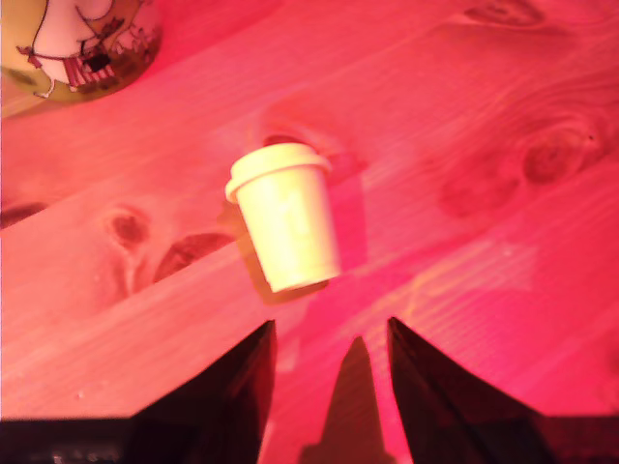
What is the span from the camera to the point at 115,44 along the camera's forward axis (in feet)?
0.537

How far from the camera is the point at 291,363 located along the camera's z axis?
148mm

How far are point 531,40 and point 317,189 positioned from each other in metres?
0.143

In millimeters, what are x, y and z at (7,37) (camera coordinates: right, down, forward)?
(-98, -64, 143)

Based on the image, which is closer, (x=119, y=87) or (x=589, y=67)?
(x=119, y=87)

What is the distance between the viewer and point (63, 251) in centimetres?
15.8

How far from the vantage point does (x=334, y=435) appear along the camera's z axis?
5.55 inches

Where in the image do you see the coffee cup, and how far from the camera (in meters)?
(78, 43), 0.153 meters

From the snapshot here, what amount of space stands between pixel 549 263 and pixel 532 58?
0.327ft

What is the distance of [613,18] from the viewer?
216 mm

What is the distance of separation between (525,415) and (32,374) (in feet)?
0.471

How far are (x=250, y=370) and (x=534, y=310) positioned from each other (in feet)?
0.364

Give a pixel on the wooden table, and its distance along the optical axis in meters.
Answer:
(513, 262), 0.166 meters

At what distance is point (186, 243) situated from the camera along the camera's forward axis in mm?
161

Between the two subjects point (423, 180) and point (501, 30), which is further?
point (501, 30)

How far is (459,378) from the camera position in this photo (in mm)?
92

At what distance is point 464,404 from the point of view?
8.2 cm

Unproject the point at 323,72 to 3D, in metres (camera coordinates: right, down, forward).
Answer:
(0.007, -0.070, 0.193)
